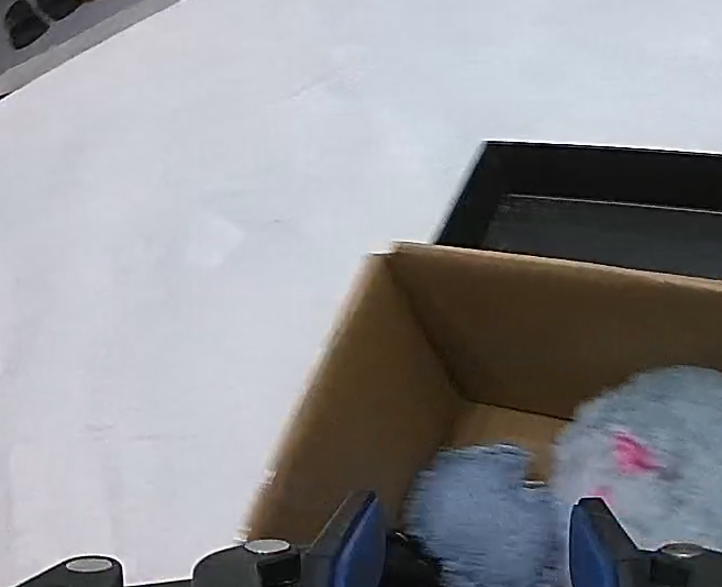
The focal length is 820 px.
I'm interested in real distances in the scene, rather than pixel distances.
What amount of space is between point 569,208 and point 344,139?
16.4cm

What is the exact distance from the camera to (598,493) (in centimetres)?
22.2

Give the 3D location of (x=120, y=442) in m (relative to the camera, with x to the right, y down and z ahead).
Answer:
(-0.125, 0.075, 0.405)

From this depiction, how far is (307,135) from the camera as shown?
0.51m

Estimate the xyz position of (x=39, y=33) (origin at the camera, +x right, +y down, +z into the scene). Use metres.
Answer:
(-0.892, -0.700, 2.037)

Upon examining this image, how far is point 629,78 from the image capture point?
0.43 m

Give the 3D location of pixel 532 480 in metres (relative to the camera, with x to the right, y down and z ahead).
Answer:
(0.062, 0.069, 0.290)

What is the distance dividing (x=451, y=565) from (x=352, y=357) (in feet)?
0.27

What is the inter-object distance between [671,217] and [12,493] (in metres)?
0.37

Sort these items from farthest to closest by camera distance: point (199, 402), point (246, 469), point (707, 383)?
1. point (199, 402)
2. point (246, 469)
3. point (707, 383)

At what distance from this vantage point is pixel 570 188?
1.237ft

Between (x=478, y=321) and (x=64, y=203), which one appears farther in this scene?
(x=64, y=203)

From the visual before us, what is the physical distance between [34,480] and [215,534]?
129 millimetres

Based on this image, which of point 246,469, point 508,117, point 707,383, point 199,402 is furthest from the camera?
point 508,117

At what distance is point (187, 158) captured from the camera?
54.3 centimetres

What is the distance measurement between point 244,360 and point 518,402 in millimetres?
155

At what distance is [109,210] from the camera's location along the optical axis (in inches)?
21.34

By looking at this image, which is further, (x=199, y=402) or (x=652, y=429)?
(x=199, y=402)

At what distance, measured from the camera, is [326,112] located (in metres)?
0.52

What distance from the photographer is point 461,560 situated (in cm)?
26.9

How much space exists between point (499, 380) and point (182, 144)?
0.34 meters

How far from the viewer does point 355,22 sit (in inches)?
22.51

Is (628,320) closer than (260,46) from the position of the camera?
Yes
